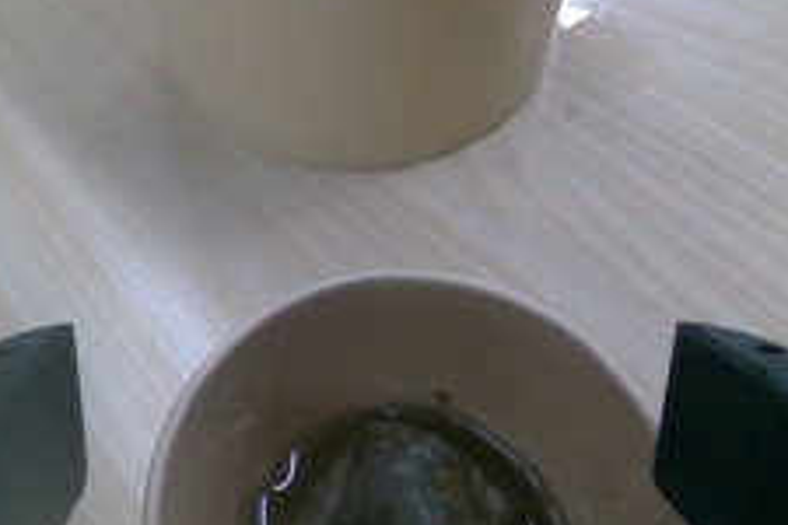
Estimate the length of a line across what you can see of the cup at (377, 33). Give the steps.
Real span ~ 12.0 cm
Edge pixels: (162, 33), (551, 33)
Apparent span = 551 - 162 = 389 px
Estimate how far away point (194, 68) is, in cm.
24.1
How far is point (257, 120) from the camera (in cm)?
23.6
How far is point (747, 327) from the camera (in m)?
0.204
